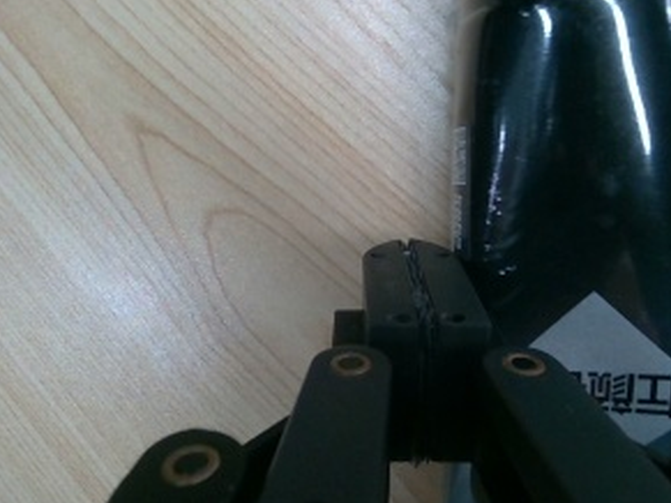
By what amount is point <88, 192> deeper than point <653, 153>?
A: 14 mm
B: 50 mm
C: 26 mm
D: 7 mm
B

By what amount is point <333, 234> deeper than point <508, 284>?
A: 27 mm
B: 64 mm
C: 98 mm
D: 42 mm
D

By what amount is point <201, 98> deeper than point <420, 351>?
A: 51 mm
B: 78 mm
A

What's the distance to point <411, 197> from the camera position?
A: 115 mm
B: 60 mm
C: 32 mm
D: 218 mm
A

